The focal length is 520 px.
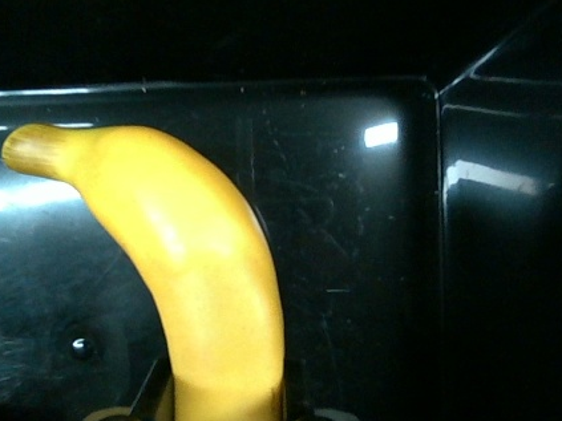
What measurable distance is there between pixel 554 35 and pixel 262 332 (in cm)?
11.2

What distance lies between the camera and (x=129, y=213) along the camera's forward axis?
5.70 inches

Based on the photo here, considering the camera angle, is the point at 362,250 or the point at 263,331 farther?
the point at 362,250

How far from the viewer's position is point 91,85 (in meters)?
0.207

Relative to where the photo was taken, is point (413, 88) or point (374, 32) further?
point (413, 88)

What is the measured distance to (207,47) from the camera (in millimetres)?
175

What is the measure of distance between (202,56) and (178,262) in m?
0.081

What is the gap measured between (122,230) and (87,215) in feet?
0.231

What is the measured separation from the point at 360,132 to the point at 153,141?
9.2 cm

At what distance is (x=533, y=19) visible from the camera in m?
0.145

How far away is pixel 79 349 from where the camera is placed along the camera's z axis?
0.209 metres

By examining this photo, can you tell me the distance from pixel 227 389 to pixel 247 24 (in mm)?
109

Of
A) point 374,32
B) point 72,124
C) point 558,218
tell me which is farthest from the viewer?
point 72,124

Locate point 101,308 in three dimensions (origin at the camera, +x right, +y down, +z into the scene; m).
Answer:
(-0.074, 0.041, 0.209)

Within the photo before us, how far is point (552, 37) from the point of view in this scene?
0.140m

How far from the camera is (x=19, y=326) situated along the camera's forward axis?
0.685 ft

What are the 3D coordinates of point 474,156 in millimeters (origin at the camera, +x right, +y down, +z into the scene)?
(69, -19, 186)

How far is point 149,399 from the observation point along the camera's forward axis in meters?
0.135

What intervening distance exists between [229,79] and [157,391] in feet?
0.404

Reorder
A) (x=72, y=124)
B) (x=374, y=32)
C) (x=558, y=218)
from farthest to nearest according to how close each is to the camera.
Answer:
1. (x=72, y=124)
2. (x=374, y=32)
3. (x=558, y=218)

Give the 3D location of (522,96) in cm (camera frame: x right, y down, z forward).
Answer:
(7.2, -3.4, 15.5)

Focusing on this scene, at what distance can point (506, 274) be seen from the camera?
16.8 cm

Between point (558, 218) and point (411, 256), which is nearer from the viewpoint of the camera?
point (558, 218)
